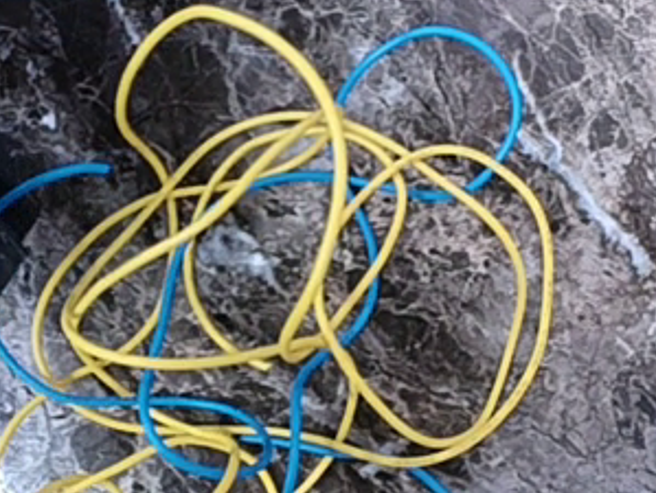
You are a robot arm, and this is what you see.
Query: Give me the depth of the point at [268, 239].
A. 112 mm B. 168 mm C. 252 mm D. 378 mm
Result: B
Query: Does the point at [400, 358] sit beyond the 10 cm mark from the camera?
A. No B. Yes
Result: B
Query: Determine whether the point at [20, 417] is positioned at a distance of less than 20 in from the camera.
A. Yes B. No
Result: A
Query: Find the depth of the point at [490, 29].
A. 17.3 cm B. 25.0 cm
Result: A
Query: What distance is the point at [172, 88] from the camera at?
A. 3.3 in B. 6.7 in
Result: B
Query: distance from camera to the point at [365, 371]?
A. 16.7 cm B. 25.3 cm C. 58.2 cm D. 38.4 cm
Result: A
